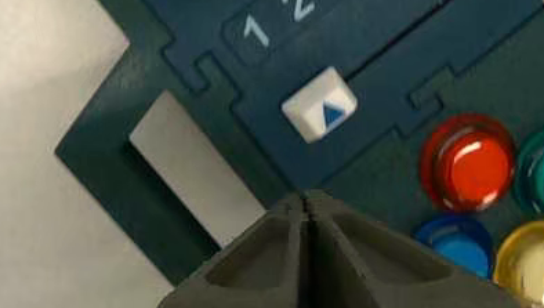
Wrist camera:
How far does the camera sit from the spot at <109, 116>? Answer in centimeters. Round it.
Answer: About 17 centimeters.
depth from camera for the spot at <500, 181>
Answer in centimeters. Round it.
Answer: It's 19 centimeters away.
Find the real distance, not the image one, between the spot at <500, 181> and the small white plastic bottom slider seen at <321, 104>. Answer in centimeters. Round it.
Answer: Looks like 7 centimeters.
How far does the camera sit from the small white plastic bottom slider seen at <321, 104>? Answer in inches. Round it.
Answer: Approximately 7 inches.
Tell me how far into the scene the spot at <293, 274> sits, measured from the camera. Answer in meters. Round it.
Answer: It's roughly 0.09 meters from the lens.
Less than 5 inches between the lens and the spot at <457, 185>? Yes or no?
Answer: no
